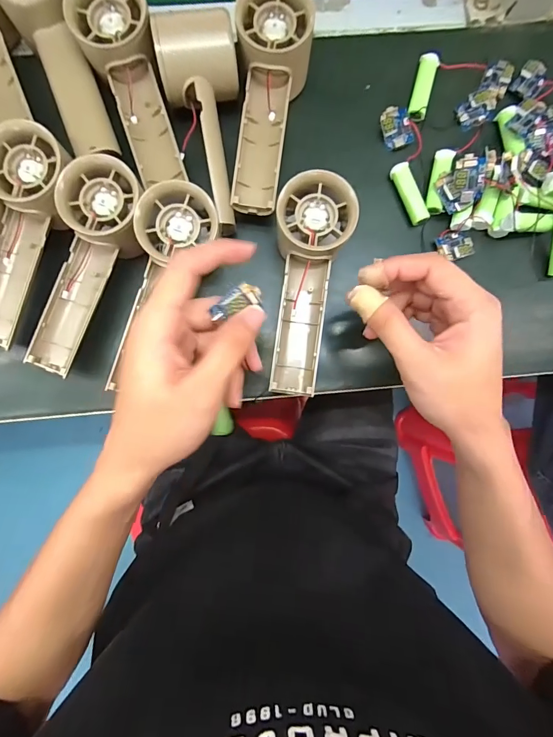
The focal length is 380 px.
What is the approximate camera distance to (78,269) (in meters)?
0.284

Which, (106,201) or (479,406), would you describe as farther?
(106,201)

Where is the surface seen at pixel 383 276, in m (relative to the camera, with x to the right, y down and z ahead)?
(0.065, -0.055, 0.226)

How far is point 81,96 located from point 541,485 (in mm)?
726

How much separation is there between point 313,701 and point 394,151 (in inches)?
15.62

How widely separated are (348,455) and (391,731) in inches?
12.06

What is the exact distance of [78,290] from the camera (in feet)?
0.952

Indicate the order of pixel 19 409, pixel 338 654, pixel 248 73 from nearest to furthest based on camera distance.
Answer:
pixel 338 654 → pixel 248 73 → pixel 19 409

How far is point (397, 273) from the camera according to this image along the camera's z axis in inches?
8.81

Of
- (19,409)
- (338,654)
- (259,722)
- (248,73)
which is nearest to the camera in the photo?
(259,722)

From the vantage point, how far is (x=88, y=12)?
10.63 inches

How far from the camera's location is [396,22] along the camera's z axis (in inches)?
12.80

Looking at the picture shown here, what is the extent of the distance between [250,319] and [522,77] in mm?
327

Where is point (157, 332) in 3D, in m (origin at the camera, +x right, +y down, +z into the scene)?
(-0.062, -0.019, 0.196)

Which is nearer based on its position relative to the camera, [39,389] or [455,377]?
[455,377]

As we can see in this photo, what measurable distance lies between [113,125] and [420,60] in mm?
259

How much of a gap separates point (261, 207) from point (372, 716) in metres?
0.339

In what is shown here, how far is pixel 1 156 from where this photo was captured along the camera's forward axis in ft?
0.872

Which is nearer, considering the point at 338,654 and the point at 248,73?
the point at 338,654

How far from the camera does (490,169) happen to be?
29.3 cm

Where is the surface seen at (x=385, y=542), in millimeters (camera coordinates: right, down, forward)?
(110, 175, 379)

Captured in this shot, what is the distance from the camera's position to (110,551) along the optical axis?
0.246 meters

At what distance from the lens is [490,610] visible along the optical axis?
31.0 cm
